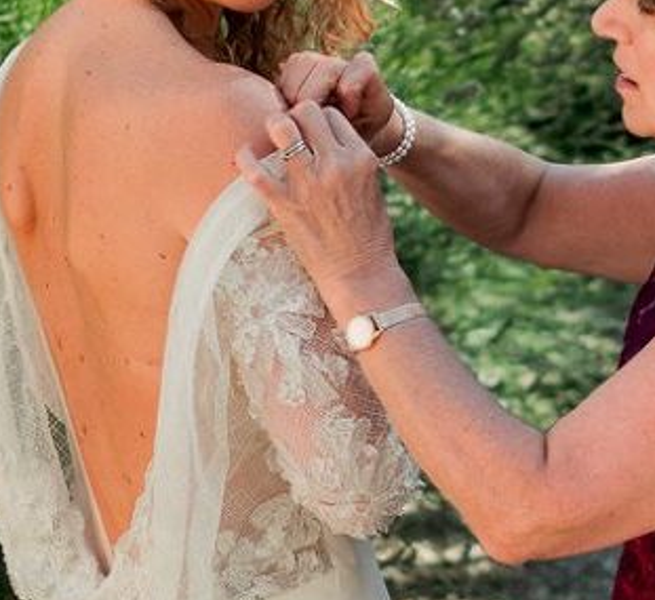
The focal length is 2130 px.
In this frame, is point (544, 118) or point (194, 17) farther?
point (544, 118)

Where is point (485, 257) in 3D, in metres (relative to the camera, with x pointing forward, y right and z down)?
(4.32, 0.32, -0.09)

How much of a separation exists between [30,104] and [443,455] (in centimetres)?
55

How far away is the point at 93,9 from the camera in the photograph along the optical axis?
2.10 m

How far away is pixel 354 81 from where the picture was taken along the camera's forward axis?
219cm

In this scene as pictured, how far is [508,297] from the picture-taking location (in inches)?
173

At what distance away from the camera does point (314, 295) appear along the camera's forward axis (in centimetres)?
199

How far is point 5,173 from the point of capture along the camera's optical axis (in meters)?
2.16

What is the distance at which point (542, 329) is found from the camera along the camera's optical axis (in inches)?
180

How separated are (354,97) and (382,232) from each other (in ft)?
0.85

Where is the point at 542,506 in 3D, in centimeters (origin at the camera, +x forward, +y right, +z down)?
(194, 20, 19)

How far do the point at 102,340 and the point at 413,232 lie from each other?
2.05m

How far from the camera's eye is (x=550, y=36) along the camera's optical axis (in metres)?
4.24

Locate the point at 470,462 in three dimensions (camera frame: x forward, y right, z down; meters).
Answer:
(1.94, 0.13, 0.15)

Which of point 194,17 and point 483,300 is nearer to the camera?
point 194,17

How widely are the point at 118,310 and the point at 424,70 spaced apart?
2.11 m

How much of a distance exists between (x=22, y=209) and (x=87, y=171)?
16 centimetres

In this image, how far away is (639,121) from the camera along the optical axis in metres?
2.10

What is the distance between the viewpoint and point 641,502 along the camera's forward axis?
1945 millimetres

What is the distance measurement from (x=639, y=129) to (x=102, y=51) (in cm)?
53
